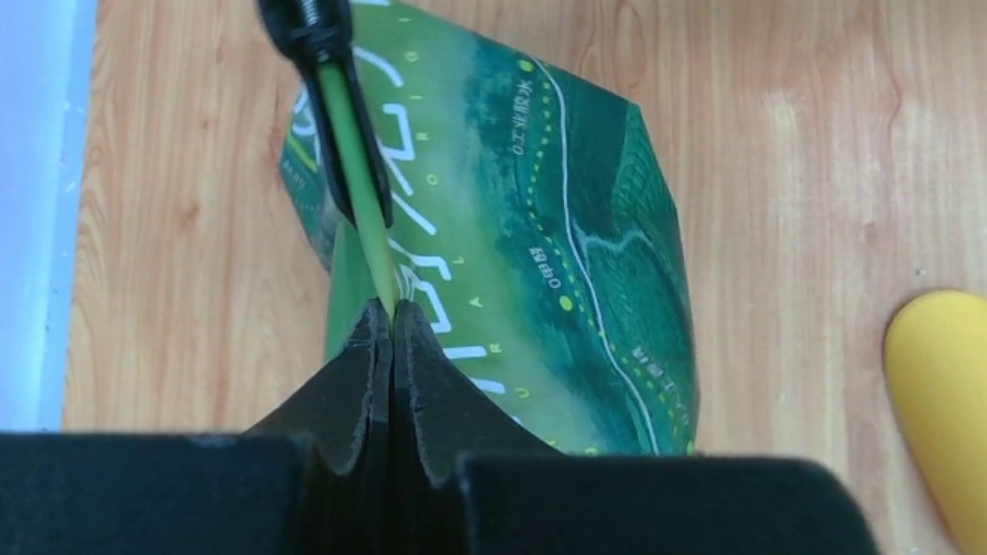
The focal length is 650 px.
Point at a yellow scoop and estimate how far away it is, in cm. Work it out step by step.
Pixel: (954, 339)
Endpoints: (954, 291), (954, 540)
Span in pixels = 540 − 291 = 249 px
Actual span ≈ 9.8 cm
Distance = focal length × actual span ÷ span in pixels = 650 × 9.8 ÷ 249 = 25.6 cm
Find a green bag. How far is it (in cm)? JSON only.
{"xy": [534, 227], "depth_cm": 20.1}
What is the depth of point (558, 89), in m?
0.220
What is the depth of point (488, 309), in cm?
17.4
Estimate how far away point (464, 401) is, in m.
0.090
